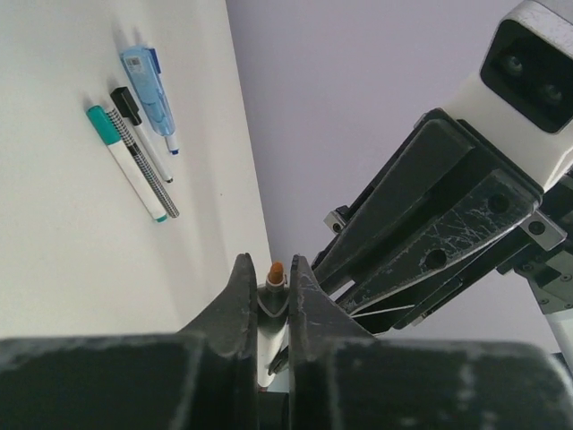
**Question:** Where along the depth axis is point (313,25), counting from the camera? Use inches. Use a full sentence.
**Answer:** From the viewpoint of this photo, point (313,25) is 24.8 inches away.

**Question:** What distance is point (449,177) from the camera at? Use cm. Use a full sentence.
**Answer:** The distance from the camera to point (449,177) is 16.3 centimetres.

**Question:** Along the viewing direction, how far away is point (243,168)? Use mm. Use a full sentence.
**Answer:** Relative to the camera, point (243,168) sits at a depth of 617 millimetres.

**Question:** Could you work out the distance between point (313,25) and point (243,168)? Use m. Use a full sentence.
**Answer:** The vector from point (313,25) to point (243,168) has a length of 0.262 metres.

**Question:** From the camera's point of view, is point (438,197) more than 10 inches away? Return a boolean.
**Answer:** false

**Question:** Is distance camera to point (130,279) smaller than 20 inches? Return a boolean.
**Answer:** true

